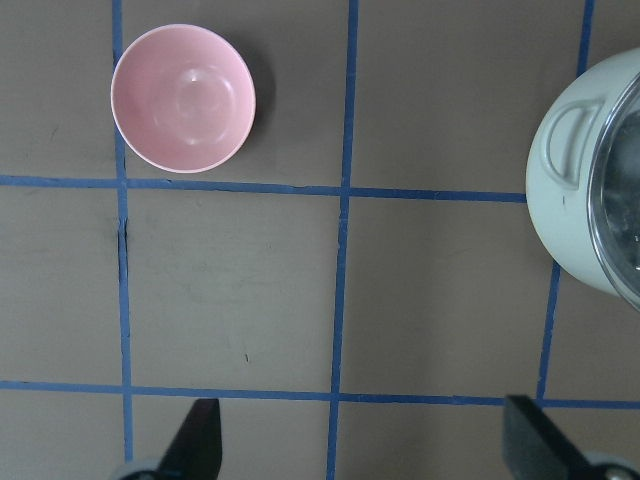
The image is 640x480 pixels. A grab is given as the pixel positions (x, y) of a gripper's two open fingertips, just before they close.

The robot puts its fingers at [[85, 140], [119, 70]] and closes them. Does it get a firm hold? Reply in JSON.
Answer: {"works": false, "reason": "finger_hits_object"}

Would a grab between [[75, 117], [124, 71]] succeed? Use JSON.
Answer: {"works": false, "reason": "finger_hits_object"}

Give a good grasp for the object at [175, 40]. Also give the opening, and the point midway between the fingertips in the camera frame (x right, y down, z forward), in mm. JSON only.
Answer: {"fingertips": [[163, 175], [192, 104]], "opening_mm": 78, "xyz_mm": [-148, -100, 468]}

